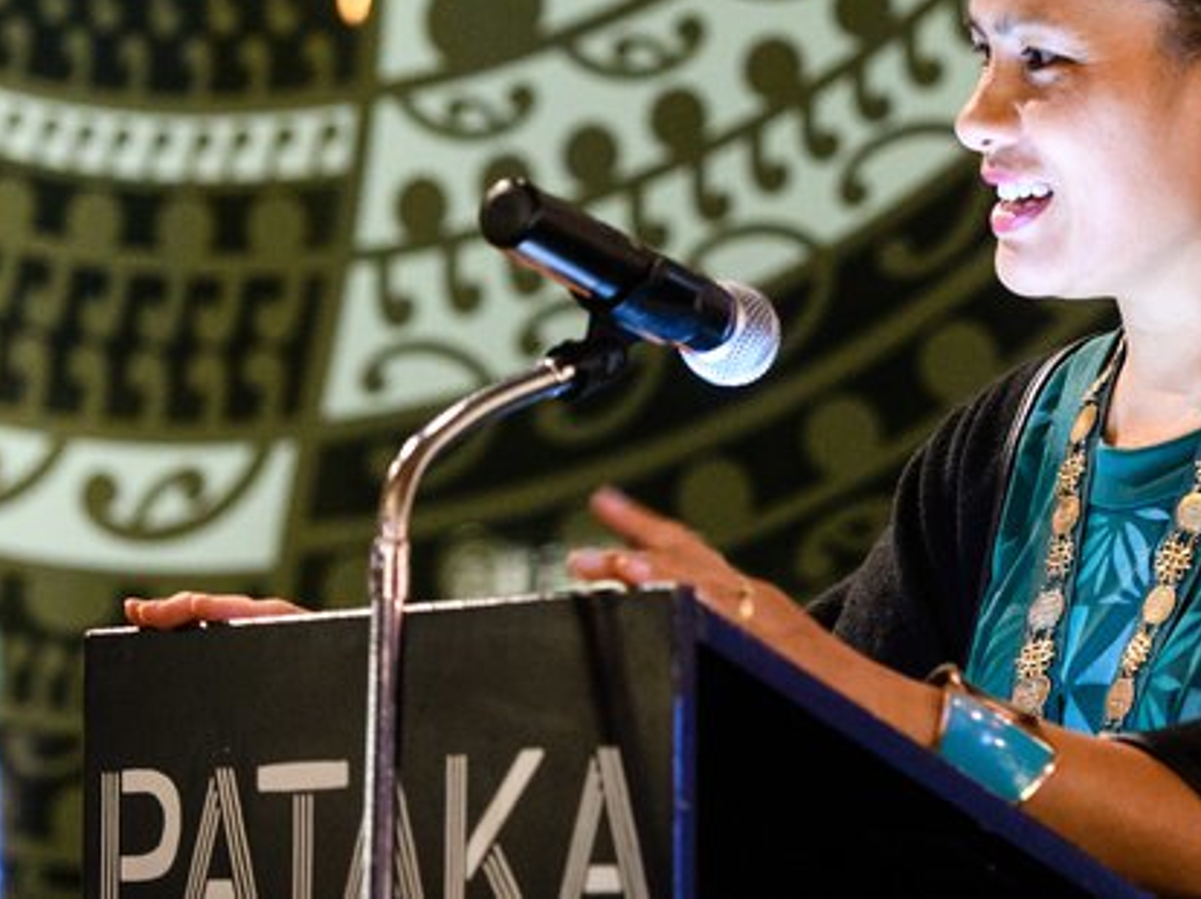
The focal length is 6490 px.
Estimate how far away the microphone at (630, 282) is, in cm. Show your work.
Edge pixels: (479, 209), (776, 359)
True size across the line of sight ≈ 12.3 cm
Apparent size = √((776 − 479)² + (359 − 209)²) = 333 px
Depth = focal length × true size / apparent size = 6490 × 12.3 / 333 = 239.7 cm
